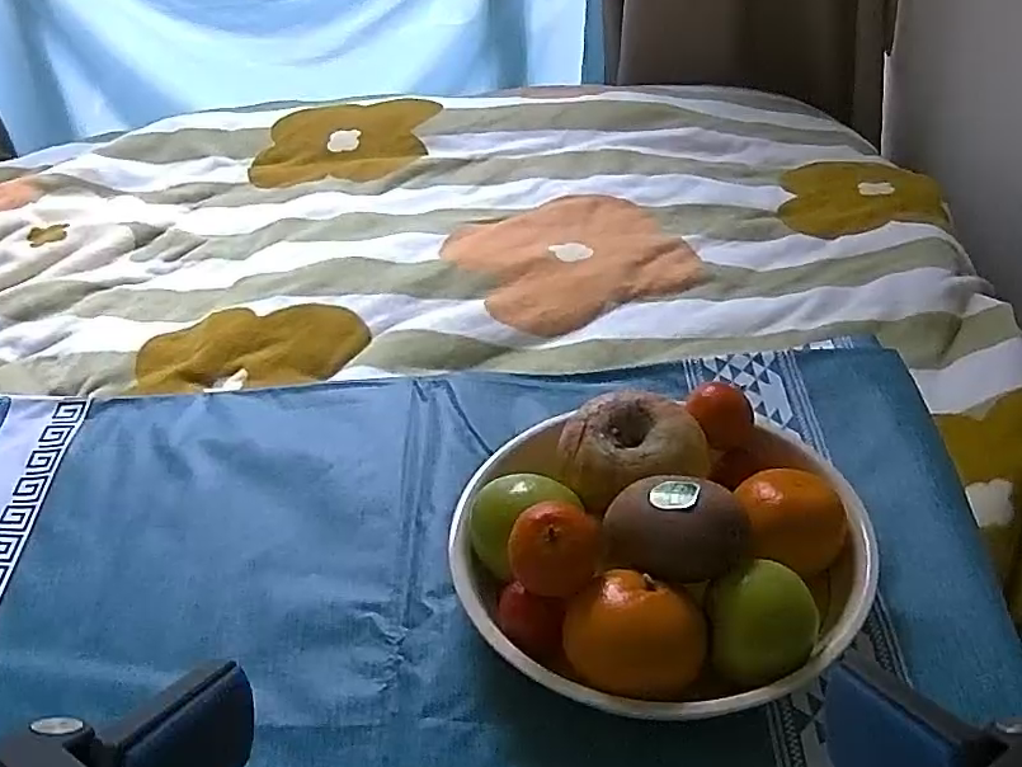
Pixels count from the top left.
Is the kiwi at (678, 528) wider than 3 centimetres across? Write 1 for yes and 0 for no.
1
Hey, how would you shift the bowl at (776, 453) so it ends up where the kiwi at (678, 528) is? Use the camera's left/right, up/down and forward/back.
left 6.9 centimetres / down 3.1 centimetres / back 10.2 centimetres
